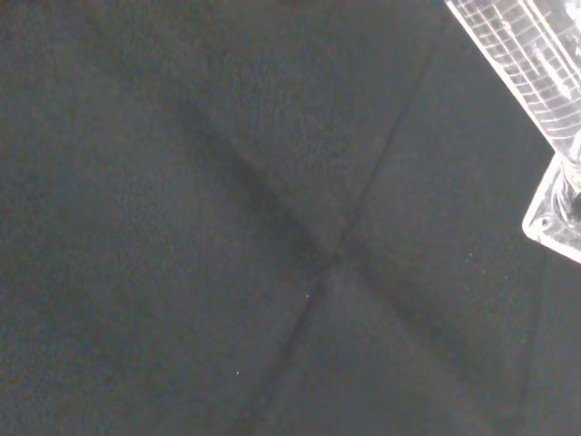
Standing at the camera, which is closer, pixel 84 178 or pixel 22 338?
pixel 22 338

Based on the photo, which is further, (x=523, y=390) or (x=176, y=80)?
(x=523, y=390)

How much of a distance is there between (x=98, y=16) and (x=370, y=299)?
217 mm

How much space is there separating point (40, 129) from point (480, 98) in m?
0.376

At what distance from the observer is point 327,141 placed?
1.133ft

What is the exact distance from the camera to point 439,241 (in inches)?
15.96

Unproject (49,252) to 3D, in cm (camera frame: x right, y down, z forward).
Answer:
(-9.7, 1.3, 22.3)

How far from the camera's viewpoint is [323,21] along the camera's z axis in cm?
36.4

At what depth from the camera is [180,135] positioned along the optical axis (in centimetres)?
27.4

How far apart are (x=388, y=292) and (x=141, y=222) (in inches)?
6.80

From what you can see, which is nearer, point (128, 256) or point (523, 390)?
point (128, 256)

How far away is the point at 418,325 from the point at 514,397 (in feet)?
0.410

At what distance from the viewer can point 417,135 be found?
41.2 cm

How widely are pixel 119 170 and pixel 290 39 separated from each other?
0.483ft

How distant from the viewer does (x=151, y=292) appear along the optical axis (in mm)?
248

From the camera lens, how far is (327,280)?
0.322 m

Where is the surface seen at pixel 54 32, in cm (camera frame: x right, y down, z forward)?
(-10.3, -8.1, 24.2)

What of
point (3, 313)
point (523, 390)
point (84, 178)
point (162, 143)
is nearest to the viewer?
point (3, 313)

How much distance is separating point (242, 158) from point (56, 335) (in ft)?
0.423

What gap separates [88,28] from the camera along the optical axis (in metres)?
0.253

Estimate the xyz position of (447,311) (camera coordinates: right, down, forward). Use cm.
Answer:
(10.9, 6.6, 39.5)

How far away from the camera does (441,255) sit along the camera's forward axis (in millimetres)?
404

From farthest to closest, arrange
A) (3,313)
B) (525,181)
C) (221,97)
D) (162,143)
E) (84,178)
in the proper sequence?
1. (525,181)
2. (221,97)
3. (162,143)
4. (84,178)
5. (3,313)
